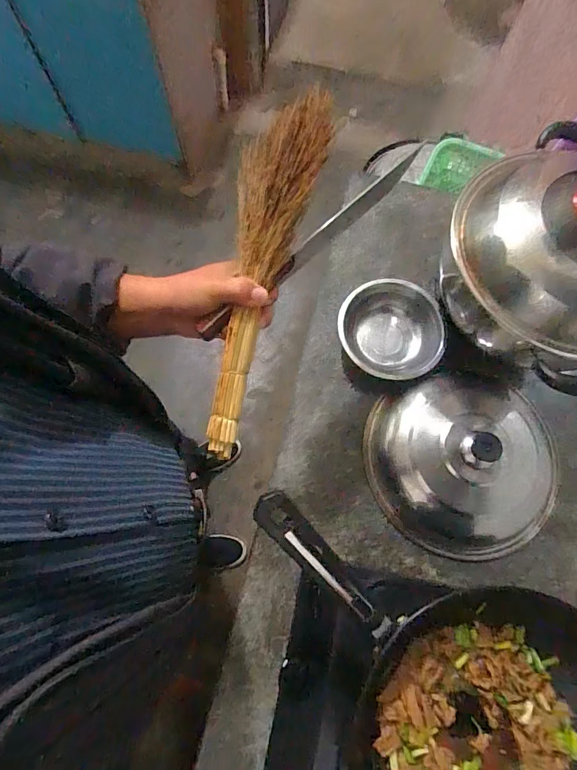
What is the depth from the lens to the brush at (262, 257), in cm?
39.9
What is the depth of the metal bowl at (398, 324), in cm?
72.1
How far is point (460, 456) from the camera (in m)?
0.608
